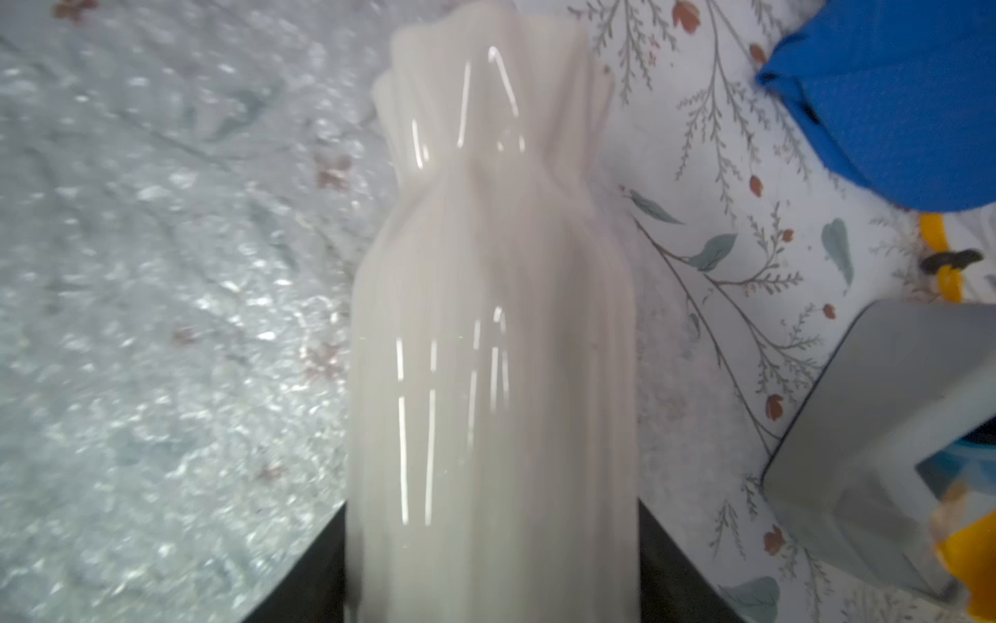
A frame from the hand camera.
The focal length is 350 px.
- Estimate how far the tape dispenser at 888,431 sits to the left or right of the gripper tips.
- 15.3 cm right.
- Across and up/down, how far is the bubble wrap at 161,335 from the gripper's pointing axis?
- 10.7 cm left, 3.1 cm up.
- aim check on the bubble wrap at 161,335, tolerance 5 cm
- No.
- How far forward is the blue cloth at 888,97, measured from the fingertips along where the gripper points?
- 11.7 cm.
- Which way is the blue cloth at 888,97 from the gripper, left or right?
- Right.
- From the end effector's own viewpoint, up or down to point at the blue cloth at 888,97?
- Up.
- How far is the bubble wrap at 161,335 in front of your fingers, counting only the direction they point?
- 3.2 cm.
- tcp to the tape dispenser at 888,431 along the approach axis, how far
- 4.0 cm.
